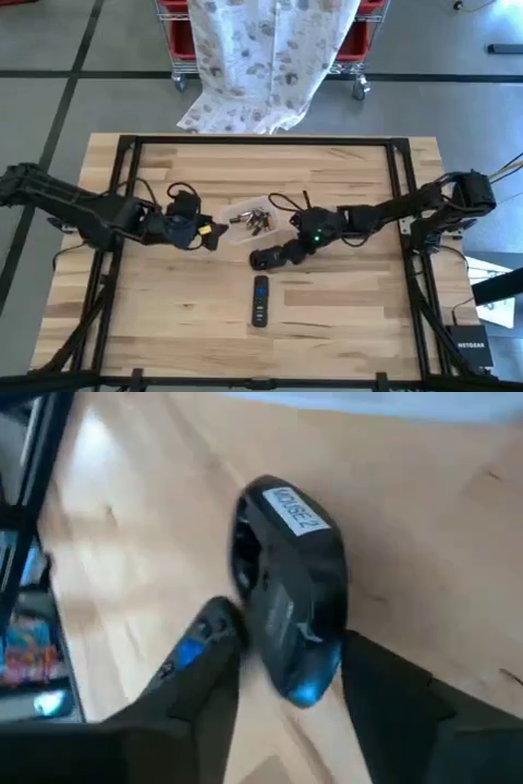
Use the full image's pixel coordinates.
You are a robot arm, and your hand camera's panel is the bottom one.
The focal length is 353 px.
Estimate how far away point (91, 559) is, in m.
0.385
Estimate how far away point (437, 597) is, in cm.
13.7
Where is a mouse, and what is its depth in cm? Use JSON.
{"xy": [290, 599], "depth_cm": 11.9}
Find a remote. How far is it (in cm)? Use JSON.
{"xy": [192, 644], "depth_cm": 20.9}
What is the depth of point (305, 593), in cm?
11.2
